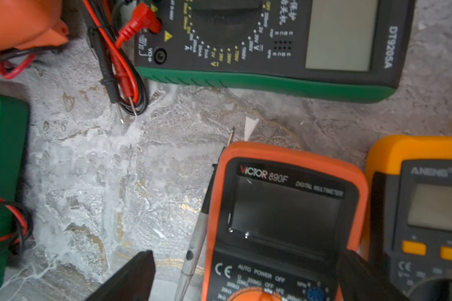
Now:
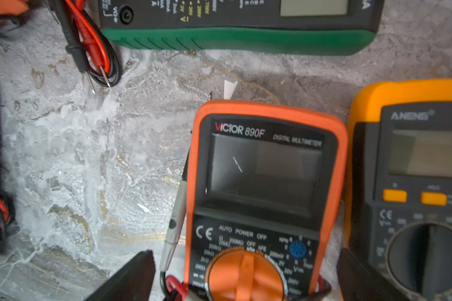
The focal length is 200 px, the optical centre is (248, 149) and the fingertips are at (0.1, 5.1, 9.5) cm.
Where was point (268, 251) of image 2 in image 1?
[286, 294]
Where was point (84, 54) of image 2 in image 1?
[116, 86]
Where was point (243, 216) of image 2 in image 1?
[263, 257]
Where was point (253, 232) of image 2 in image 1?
[272, 274]
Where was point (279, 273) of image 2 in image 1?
out of view
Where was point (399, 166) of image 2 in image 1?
[419, 219]
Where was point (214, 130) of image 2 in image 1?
[239, 172]
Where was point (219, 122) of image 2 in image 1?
[244, 165]
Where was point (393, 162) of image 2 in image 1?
[412, 215]
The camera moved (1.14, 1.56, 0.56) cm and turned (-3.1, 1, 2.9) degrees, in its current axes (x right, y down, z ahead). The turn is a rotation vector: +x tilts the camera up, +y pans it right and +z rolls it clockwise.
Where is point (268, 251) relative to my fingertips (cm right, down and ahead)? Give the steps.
In image 1: (286, 294)
Lens distortion: small, but non-square pixels can throw off triangulation
Estimated depth ≈ 10.7 cm
Right of the camera ≈ 1.1 cm
Down from the camera ≈ 5.1 cm
From the fingertips = (right, down, depth) − fingertips = (1.1, 5.1, 10.7) − (0.1, 5.1, 9.5) = (1.0, 0.0, 1.2) cm
Between the fingers? maybe
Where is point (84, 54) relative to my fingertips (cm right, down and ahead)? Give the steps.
In image 1: (116, 86)
Lens distortion: small
Corrected for the turn = (116, 86) rotated by (3.1, -1, -2.9) degrees = (105, 80)
Disparity in y = 80 − 54 = 26 px
Pixels from centre = 80 − 149 = -69 px
Depth = (focal length × move down − pixels from centre × move ahead) / disparity = (200 × 1.56 − (-69) × 0.56) / 26 = (312 − (-38.64)) / 26 = 350.64 / 26 = 13.5 cm
Right of the camera ≈ -11.1 cm
Down from the camera ≈ -6.0 cm
From the fingertips = (right, down, depth) − fingertips = (-11.1, -6.0, 13.5) − (0.1, 5.1, 9.5) = (-11.2, -11.1, 4.0) cm
Between the fingers? no
